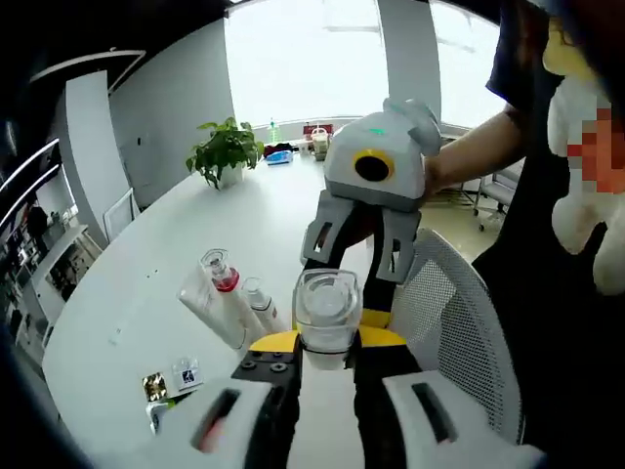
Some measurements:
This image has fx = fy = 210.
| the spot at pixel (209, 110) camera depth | 196 cm. |
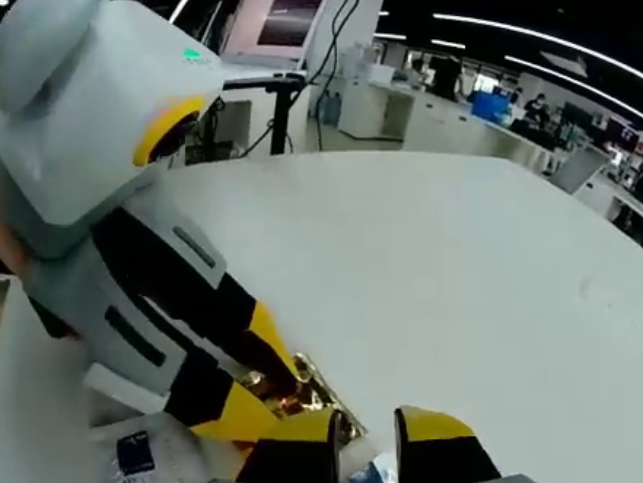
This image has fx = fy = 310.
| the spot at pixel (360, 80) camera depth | 319 cm. |
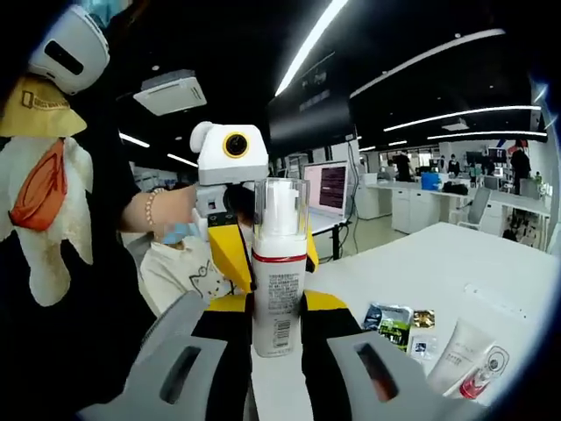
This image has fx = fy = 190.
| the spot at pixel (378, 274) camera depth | 51 cm. |
